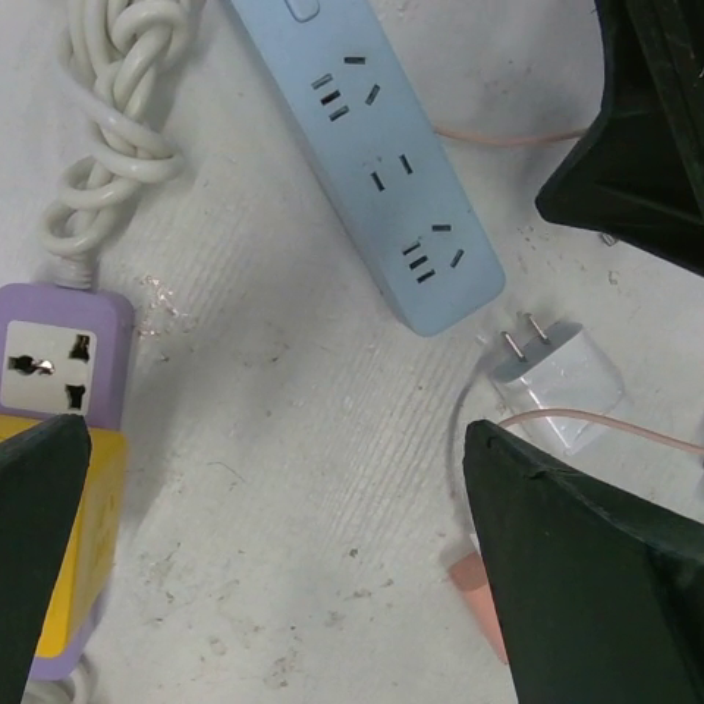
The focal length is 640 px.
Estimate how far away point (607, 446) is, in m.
0.296
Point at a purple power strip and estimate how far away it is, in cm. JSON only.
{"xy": [41, 304], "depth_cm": 24.1}
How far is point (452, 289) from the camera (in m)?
0.254
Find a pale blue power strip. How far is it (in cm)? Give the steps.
Position in the image: (396, 194)
Opposite edges: (318, 174), (427, 119)
Size in the image = √((427 − 318)² + (174 − 119)²) = 122 px
Real size ≈ 4.7 cm
Distance from the camera = focal length × real size ÷ size in the image = 640 × 4.7 ÷ 122 = 24.7 cm
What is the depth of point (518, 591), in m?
0.112
